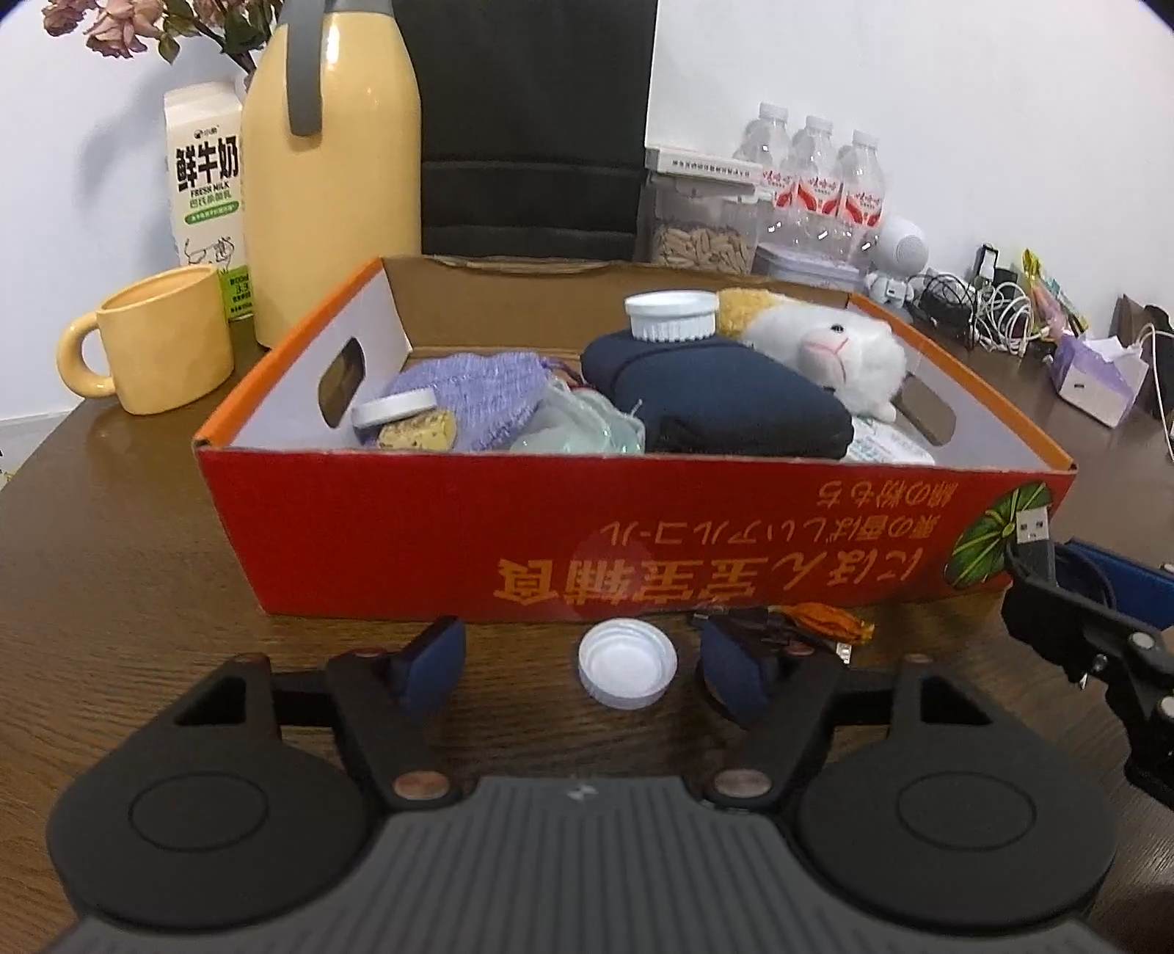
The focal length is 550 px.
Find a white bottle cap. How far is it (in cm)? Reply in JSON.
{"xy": [626, 663], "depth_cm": 16.0}
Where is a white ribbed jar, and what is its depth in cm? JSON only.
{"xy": [672, 315], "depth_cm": 21.9}
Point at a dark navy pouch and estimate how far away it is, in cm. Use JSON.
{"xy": [727, 396], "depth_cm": 16.8}
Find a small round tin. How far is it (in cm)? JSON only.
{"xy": [393, 406], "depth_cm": 23.3}
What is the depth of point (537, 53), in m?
0.36
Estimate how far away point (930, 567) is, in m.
0.18
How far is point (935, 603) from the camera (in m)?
0.20
